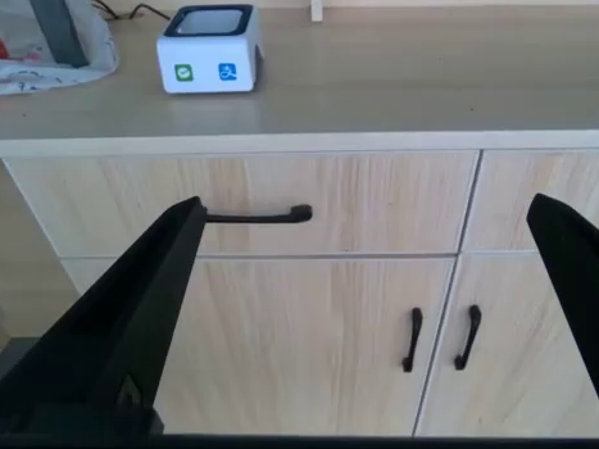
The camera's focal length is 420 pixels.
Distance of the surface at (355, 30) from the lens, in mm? 603 mm.
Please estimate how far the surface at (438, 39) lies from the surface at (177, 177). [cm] 40.6 cm.
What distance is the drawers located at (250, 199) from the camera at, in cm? 42.8 cm.
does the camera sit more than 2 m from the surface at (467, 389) No.
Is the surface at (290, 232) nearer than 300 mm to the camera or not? No.
